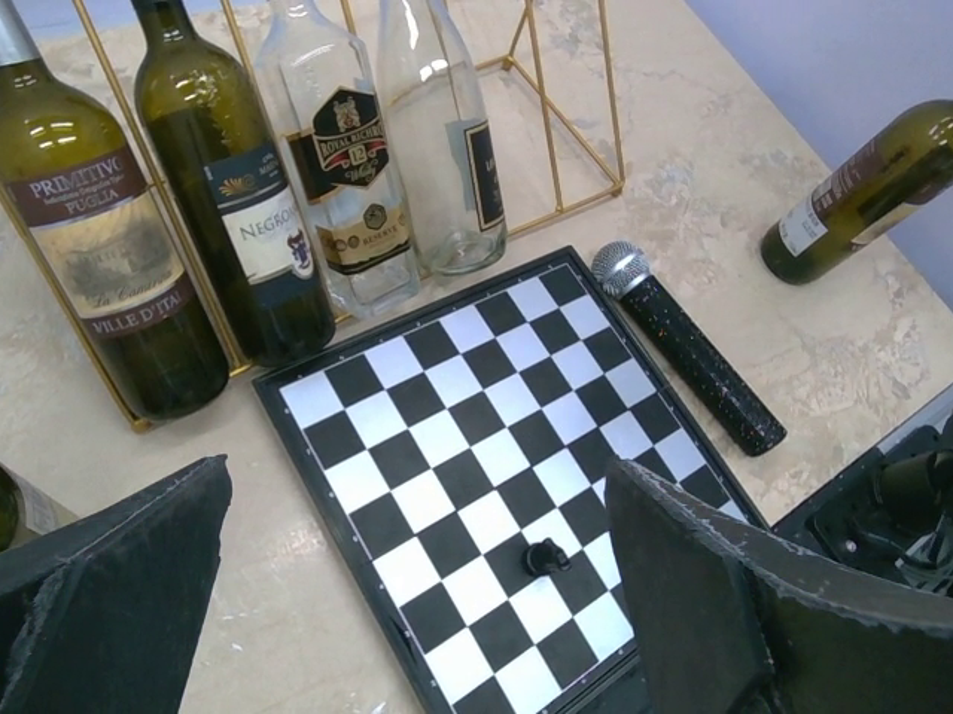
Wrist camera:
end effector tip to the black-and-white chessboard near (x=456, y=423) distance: 35.1 cm.
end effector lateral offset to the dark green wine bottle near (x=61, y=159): Left 20.1 cm.
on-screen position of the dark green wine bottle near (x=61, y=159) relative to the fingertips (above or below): Above.
